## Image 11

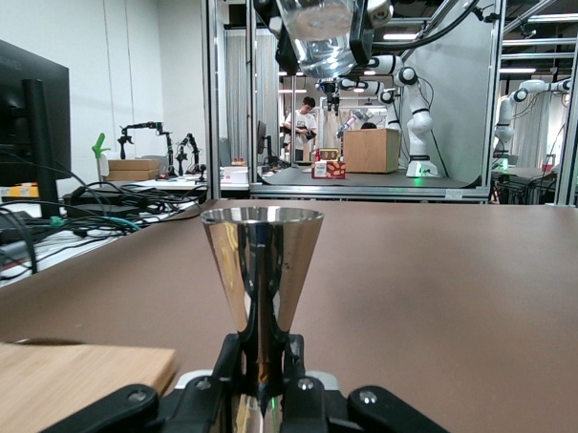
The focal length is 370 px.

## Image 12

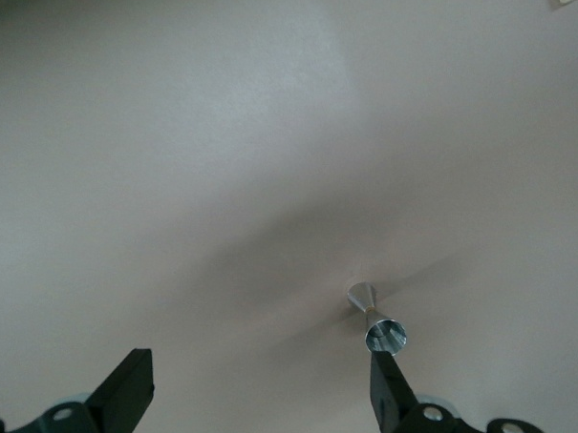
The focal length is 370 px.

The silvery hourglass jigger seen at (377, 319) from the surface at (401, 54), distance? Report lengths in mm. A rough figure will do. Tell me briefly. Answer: 324 millimeters or so.
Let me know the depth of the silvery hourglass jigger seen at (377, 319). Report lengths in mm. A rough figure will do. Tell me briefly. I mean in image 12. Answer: 428 millimeters, roughly.
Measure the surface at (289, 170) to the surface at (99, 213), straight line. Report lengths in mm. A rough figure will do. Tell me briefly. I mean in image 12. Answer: Estimated: 253 millimeters.
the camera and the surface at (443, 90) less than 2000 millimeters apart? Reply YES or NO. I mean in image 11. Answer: NO
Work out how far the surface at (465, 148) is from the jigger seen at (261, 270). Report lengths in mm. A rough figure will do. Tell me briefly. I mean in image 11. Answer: ~2297 millimeters
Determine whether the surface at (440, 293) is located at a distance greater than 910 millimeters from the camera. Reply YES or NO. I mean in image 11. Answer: NO
